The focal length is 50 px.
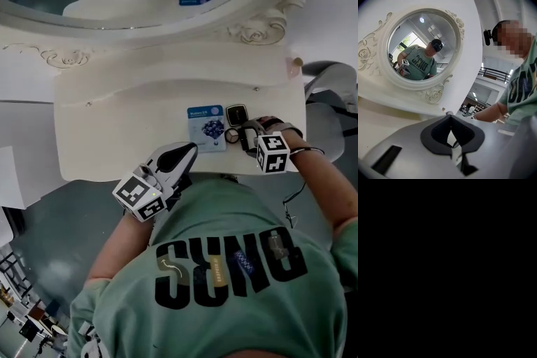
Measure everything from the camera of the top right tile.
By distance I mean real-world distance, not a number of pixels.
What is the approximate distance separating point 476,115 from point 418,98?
0.404 meters

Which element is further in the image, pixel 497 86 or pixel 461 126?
pixel 497 86

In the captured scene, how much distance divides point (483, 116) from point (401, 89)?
0.504m

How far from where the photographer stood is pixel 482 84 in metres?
2.472

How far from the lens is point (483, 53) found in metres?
3.186

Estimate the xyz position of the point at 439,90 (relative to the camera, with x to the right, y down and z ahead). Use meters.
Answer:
(-0.065, 0.014, 0.453)

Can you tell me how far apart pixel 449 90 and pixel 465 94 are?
1.750 ft

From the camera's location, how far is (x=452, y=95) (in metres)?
0.642

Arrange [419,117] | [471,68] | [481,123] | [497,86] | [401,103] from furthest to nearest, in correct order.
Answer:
[497,86] > [471,68] > [419,117] > [401,103] > [481,123]

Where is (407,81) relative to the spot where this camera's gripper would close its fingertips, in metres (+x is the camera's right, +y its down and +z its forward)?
(-0.237, -0.099, 0.147)

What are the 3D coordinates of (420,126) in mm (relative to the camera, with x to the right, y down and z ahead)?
(-42, 57, 65)

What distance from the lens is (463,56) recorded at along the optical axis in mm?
494

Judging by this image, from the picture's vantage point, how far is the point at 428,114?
0.292m

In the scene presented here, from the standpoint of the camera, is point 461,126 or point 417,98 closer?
point 461,126

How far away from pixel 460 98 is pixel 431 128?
2.769 ft

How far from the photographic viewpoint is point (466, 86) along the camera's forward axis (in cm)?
84.3

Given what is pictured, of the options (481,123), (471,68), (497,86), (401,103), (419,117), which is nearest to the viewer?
(481,123)

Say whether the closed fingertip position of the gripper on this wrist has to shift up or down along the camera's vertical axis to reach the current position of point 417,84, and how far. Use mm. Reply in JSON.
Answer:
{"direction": "up", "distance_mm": 81}

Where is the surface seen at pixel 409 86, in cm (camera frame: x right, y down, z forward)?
(-21.5, -1.9, 26.4)

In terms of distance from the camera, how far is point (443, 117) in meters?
0.098

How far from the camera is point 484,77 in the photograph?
2.437 meters

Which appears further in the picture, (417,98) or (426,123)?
(417,98)

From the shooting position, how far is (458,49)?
0.409 meters

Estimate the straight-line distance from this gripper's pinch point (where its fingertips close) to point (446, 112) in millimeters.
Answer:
660

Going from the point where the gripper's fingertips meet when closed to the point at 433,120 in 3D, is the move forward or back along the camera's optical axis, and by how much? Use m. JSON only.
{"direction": "back", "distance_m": 0.020}

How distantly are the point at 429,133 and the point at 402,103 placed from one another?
0.816 feet

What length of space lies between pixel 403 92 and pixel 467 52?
713 millimetres
